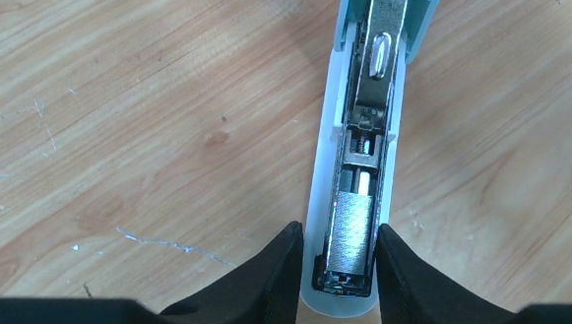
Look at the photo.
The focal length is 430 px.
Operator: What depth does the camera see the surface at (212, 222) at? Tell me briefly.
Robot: Relative to the camera, the surface at (212, 222) sits at a depth of 16.3 centimetres.
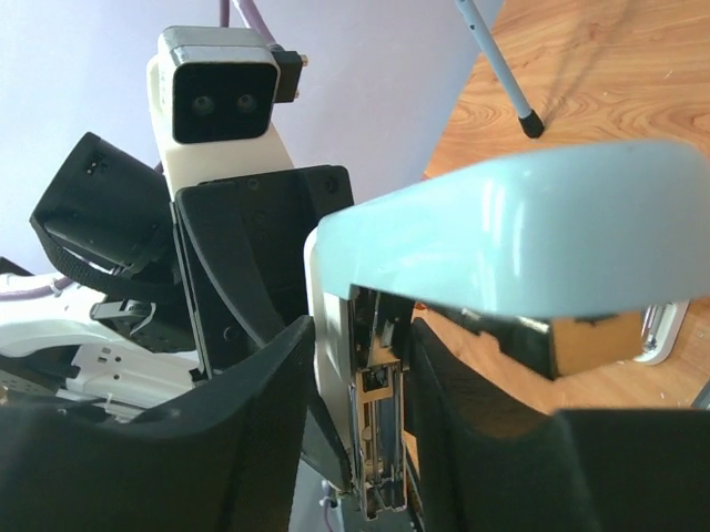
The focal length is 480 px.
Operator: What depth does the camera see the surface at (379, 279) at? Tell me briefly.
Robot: Relative to the camera, the surface at (379, 279) sits at a depth of 9.3 centimetres.
